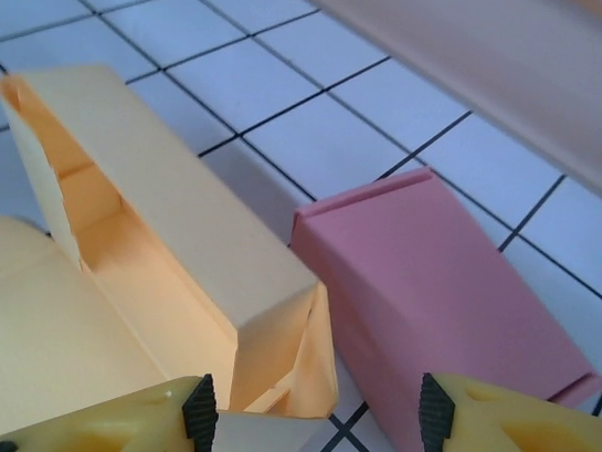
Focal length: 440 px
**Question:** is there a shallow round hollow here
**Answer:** No

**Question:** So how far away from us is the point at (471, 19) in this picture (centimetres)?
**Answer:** 40.5 centimeters

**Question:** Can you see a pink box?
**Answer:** Yes

